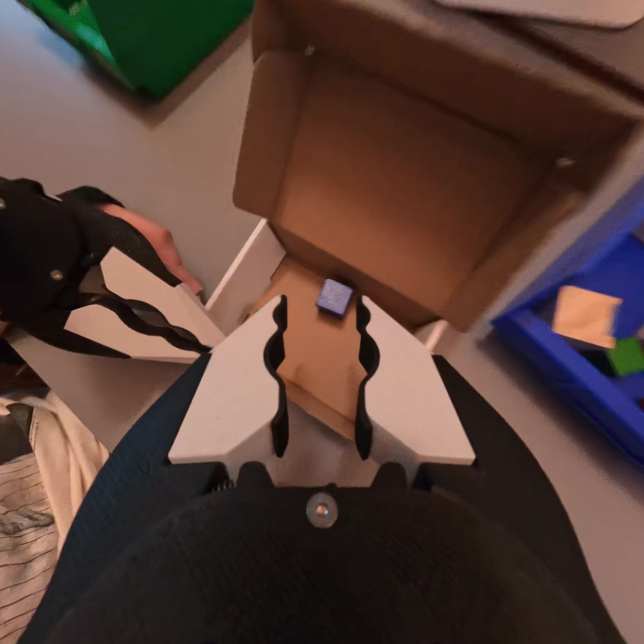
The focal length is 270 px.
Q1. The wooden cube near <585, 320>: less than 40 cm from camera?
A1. Yes.

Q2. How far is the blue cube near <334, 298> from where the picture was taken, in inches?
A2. 8.9 in from the camera.

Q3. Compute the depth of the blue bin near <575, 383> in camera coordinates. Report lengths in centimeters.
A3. Around 18.5 cm.

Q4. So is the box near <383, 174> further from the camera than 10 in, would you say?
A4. No.

